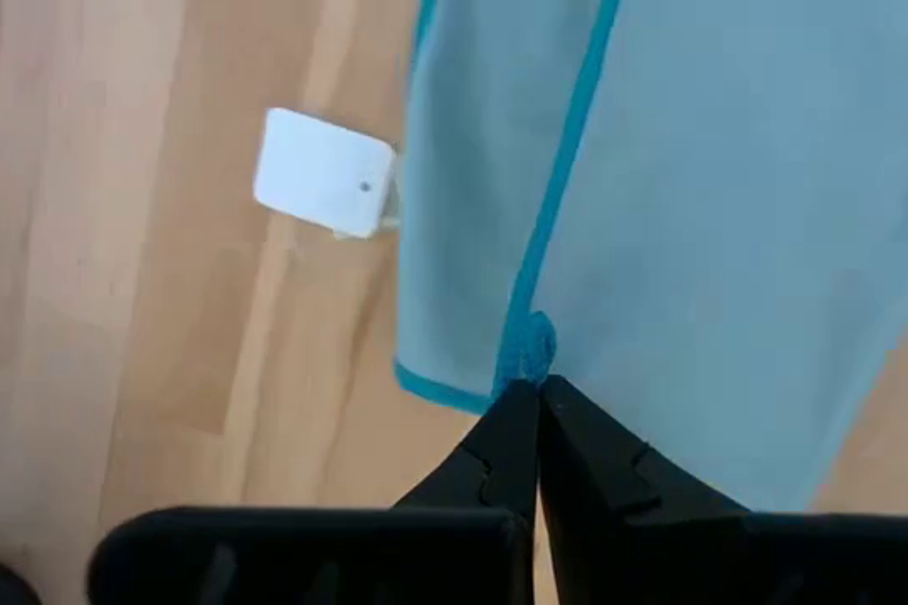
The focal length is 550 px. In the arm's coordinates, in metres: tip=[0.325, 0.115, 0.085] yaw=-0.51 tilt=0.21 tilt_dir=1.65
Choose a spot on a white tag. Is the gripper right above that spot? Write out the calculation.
White tag: pixel (328, 173)
Spot straight below the gripper: (544, 319)
Offset right in the image ≈ -0.078 m
Offset up in the image ≈ 0.051 m
Image right, in the arm's axes = (cos(yaw), sin(yaw)) = (cos(-0.51), sin(-0.51)) = (0.873, -0.488)
Image up, in the arm's axes = (-sin(yaw), cos(yaw)) = (0.488, 0.873)
Move = offset right × image right + offset up × image up = -0.078 × (0.873, -0.488) + 0.051 × (0.488, 0.873) = (-0.043, 0.083) m
Goal = tip + move = (0.325, 0.115) + (-0.043, 0.083) = (0.282, 0.198) m
Length of the move = √((-0.043)² + 0.083²) = 0.093 m
Lined up (within 0.02 m)? 0.093 ≥ 0.02, so no
